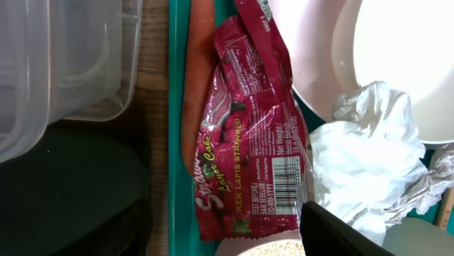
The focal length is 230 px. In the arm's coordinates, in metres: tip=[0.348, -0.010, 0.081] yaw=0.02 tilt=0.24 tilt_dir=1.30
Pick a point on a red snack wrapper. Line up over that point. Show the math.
Red snack wrapper: pixel (244, 142)
Spot straight below the gripper: (220, 166)
Offset right in the picture: about 0.015 m
Offset up in the picture: about 0.014 m
Picture right, in the arm's axes = (cos(yaw), sin(yaw)) = (cos(0.02), sin(0.02)) = (1.000, 0.020)
Picture up, in the arm's axes = (-sin(yaw), cos(yaw)) = (-0.020, 1.000)
Move = offset right * picture right + offset up * picture up = 0.015 * (1.000, 0.020) + 0.014 * (-0.020, 1.000) = (0.015, 0.014) m
New position = tip + move = (0.348, -0.010) + (0.015, 0.014) = (0.363, 0.004) m
Distance to move = sqrt(0.015^2 + 0.014^2) = 0.021 m
Lined up already (within 0.02 m)? 0.021 >= 0.02, so no
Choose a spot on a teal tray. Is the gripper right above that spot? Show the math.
Teal tray: pixel (176, 107)
Spot straight below the gripper: (220, 166)
Offset right in the picture: about -0.029 m
Offset up in the picture: about 0.034 m
Picture right, in the arm's axes = (cos(yaw), sin(yaw)) = (cos(0.02), sin(0.02)) = (1.000, 0.020)
Picture up, in the arm's axes = (-sin(yaw), cos(yaw)) = (-0.020, 1.000)
Move = offset right * picture right + offset up * picture up = -0.029 * (1.000, 0.020) + 0.034 * (-0.020, 1.000) = (-0.030, 0.033) m
New position = tip + move = (0.348, -0.010) + (-0.030, 0.033) = (0.318, 0.023) m
Distance to move = sqrt((-0.030)^2 + 0.033^2) = 0.045 m
Lined up (within 0.02 m)? 0.045 >= 0.02, so no
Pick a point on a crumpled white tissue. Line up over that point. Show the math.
Crumpled white tissue: pixel (355, 163)
Spot straight below the gripper: (220, 166)
Offset right in the picture: about 0.075 m
Offset up in the picture: about 0.007 m
Picture right, in the arm's axes = (cos(yaw), sin(yaw)) = (cos(0.02), sin(0.02)) = (1.000, 0.020)
Picture up, in the arm's axes = (-sin(yaw), cos(yaw)) = (-0.020, 1.000)
Move = offset right * picture right + offset up * picture up = 0.075 * (1.000, 0.020) + 0.007 * (-0.020, 1.000) = (0.075, 0.009) m
New position = tip + move = (0.348, -0.010) + (0.075, 0.009) = (0.423, -0.001) m
Distance to move = sqrt(0.075^2 + 0.009^2) = 0.076 m
Lined up already (within 0.02 m)? 0.076 >= 0.02, so no
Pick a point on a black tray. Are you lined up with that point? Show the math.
Black tray: pixel (64, 192)
Spot straight below the gripper: (220, 166)
Offset right in the picture: about -0.121 m
Offset up in the picture: about -0.036 m
Picture right, in the arm's axes = (cos(yaw), sin(yaw)) = (cos(0.02), sin(0.02)) = (1.000, 0.020)
Picture up, in the arm's axes = (-sin(yaw), cos(yaw)) = (-0.020, 1.000)
Move = offset right * picture right + offset up * picture up = -0.121 * (1.000, 0.020) + (-0.036) * (-0.020, 1.000) = (-0.120, -0.038) m
New position = tip + move = (0.348, -0.010) + (-0.120, -0.038) = (0.228, -0.048) m
Distance to move = sqrt((-0.120)^2 + (-0.038)^2) = 0.126 m
Lined up (within 0.02 m)? 0.126 >= 0.02, so no
